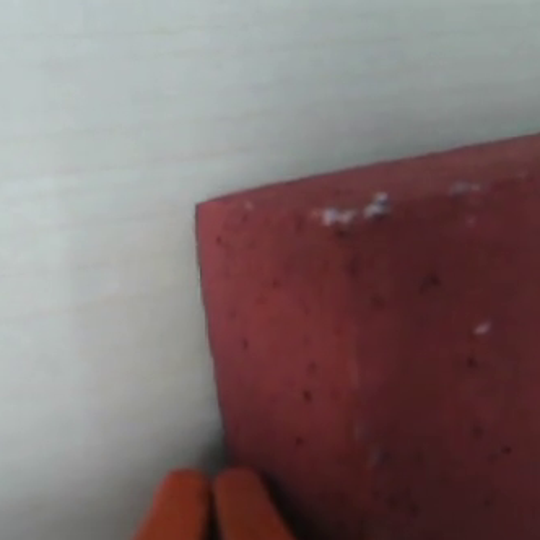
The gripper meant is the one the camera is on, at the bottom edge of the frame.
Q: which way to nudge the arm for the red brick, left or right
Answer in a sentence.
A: In this image, the red brick sits on the gripper's right.
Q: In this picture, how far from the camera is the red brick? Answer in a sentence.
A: From the lens, the red brick is about 8.5 cm away.
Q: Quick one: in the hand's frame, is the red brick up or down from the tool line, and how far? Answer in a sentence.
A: Aligning the fingers with the red brick, as seen in the wrist camera, takes a vertical move of 3.8 cm up.
